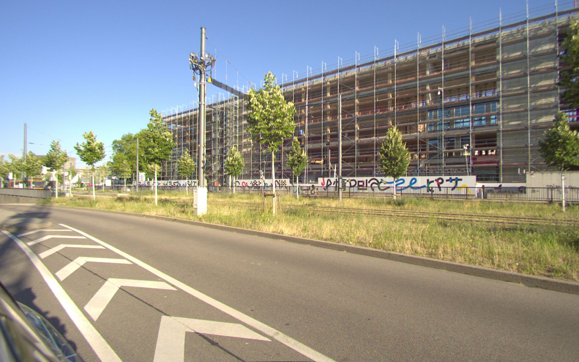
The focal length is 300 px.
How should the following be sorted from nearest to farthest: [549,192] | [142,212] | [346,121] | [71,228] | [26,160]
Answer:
1. [71,228]
2. [142,212]
3. [549,192]
4. [26,160]
5. [346,121]

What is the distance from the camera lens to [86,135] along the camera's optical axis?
82.3 ft

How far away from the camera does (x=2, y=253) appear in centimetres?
671

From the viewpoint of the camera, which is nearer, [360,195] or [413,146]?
[360,195]

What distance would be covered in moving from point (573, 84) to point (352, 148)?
46.3m

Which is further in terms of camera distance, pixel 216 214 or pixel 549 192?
pixel 549 192

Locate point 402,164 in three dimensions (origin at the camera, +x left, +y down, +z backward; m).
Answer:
(-9.28, -1.22, -23.86)

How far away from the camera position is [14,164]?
145 ft

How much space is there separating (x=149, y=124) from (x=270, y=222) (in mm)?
13080

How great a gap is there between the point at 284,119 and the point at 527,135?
36709 millimetres

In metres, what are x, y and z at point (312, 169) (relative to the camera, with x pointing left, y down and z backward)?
(-4.97, -1.88, -53.78)

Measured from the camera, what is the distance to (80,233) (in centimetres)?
952

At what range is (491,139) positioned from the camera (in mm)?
43509

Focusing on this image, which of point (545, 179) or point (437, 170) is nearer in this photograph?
point (545, 179)

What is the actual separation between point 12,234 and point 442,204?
70.0ft

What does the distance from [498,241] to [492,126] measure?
3757 cm

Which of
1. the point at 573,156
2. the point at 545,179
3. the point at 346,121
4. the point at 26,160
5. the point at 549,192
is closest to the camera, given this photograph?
the point at 573,156

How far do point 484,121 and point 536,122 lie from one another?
508 cm

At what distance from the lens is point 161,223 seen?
38.9 ft

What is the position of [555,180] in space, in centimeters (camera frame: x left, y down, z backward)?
(-2610, 3, -2907)

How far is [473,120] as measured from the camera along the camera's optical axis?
38756 mm

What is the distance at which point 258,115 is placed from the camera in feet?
39.1

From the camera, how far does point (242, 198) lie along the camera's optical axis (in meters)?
33.8
